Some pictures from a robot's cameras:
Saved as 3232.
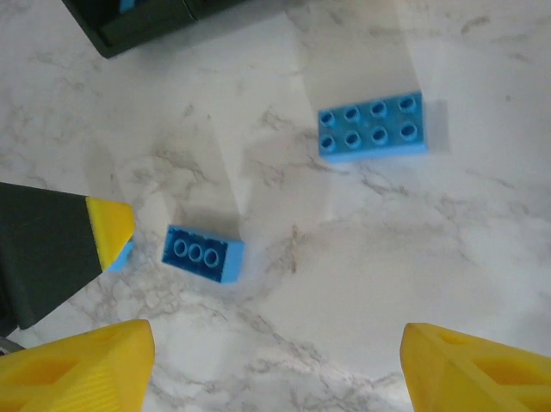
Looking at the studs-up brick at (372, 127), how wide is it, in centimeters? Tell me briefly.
Looks like 3.3 centimeters.
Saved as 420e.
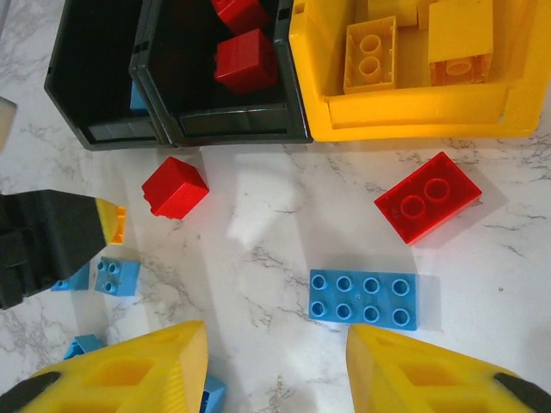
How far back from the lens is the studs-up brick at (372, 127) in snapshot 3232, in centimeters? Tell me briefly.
20.2 centimeters from the camera.
